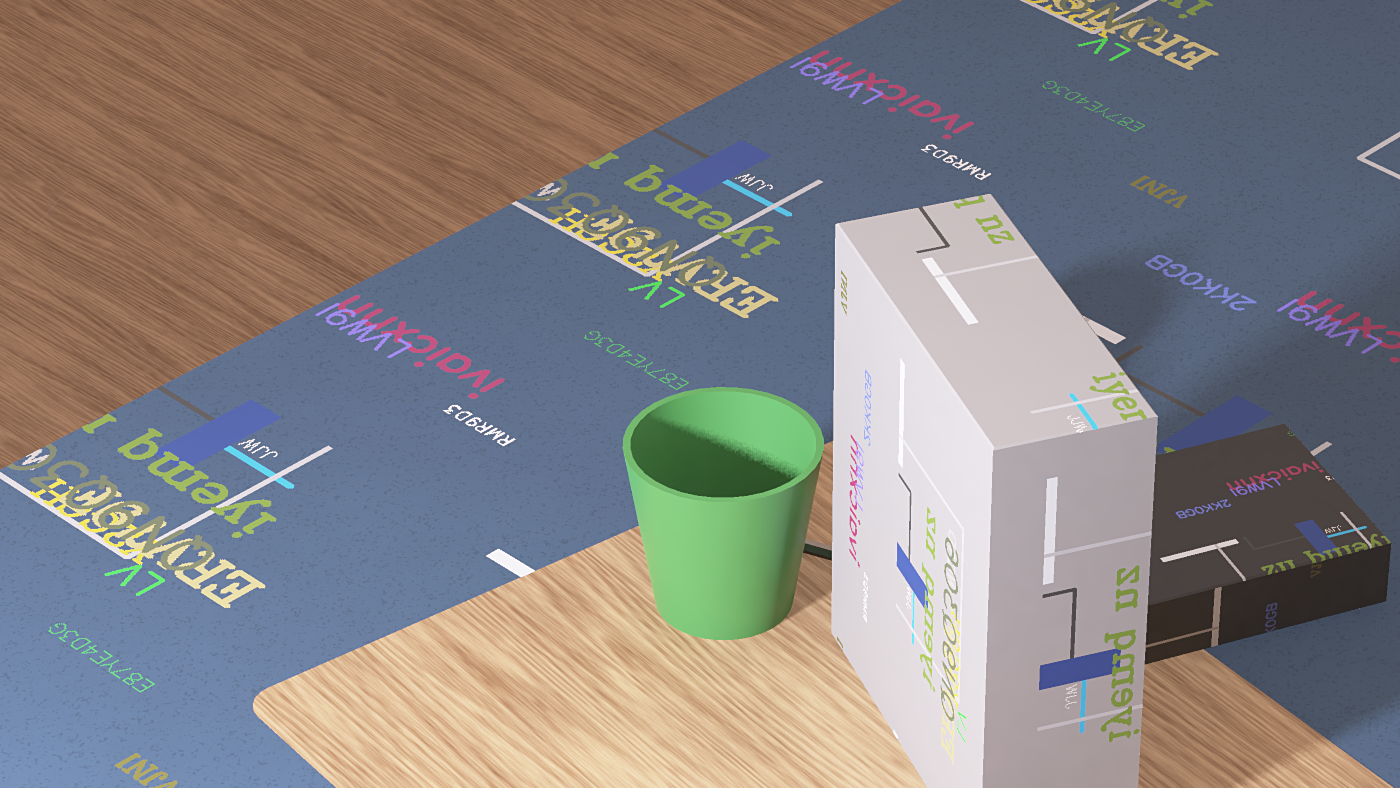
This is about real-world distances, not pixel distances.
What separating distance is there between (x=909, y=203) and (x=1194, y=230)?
129 mm

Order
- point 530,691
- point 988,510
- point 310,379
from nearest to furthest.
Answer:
point 988,510
point 530,691
point 310,379

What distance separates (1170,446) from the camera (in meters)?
2.15

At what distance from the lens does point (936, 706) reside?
6.337 ft

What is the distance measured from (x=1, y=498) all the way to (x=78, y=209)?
147.7 centimetres

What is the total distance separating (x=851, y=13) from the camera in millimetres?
3804

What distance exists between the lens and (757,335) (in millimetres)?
2224

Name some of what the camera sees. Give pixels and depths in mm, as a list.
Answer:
- box [987, 506]: 1829 mm

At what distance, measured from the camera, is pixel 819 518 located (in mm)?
2110

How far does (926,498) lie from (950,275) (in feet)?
0.28

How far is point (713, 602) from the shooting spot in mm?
2027

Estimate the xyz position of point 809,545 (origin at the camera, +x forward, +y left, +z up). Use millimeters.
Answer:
(2086, -45, -62)

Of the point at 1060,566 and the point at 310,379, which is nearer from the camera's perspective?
the point at 1060,566

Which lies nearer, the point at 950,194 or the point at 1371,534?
the point at 1371,534

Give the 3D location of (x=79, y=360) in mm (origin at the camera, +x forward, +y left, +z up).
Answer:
(3429, 416, 22)

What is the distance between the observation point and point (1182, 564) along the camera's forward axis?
2.03 m

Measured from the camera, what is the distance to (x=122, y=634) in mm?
2048

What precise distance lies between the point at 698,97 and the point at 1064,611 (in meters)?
1.87
